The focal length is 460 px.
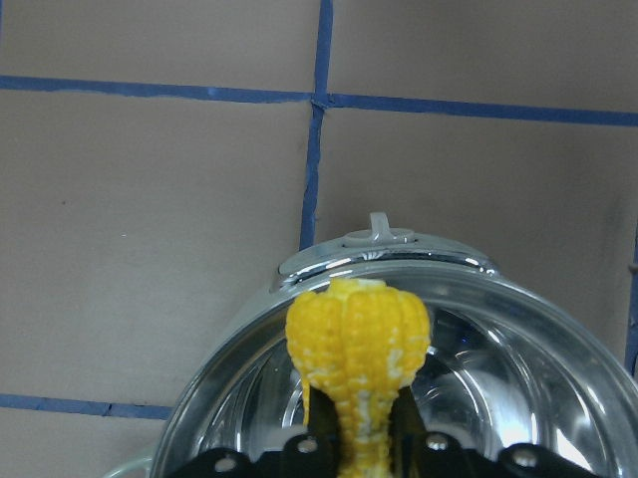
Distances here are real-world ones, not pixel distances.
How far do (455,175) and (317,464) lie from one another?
10.48 inches

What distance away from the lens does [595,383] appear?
0.209m

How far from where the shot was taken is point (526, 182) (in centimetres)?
33.2

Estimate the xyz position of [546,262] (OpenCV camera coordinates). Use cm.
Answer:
(16.2, 1.6, 33.3)

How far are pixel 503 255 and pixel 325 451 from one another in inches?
10.30

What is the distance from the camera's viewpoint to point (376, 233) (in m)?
0.244

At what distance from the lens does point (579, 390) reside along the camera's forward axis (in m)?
0.217

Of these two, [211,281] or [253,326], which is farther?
[211,281]

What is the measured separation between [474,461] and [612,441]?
156 millimetres

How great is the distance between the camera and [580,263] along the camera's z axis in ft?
1.091

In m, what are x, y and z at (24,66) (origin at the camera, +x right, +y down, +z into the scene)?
(-0.219, -0.129, 0.339)

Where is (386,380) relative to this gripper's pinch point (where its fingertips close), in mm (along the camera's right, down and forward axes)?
(7, -14, -18)

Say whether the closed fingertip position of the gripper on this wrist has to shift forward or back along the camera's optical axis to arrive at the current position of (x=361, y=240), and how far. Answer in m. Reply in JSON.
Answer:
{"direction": "forward", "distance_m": 0.076}

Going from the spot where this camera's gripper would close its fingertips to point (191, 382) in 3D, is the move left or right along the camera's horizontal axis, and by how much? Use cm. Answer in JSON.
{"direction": "left", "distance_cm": 6.9}

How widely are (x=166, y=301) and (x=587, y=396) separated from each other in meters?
0.271

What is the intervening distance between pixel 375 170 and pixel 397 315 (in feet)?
0.666

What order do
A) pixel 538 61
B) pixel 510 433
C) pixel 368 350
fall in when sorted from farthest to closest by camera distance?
pixel 538 61, pixel 510 433, pixel 368 350

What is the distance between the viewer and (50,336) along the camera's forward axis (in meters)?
0.345

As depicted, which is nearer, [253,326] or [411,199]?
[253,326]

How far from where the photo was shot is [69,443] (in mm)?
347

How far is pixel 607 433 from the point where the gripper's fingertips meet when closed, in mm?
137

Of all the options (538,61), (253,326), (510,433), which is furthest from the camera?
(538,61)

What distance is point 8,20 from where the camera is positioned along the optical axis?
33.9 centimetres

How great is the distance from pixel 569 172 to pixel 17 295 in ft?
1.363

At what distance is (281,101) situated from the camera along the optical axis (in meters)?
0.335

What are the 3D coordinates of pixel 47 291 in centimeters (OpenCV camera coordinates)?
(-20.5, 3.8, 34.4)

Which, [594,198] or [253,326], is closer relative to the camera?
[253,326]
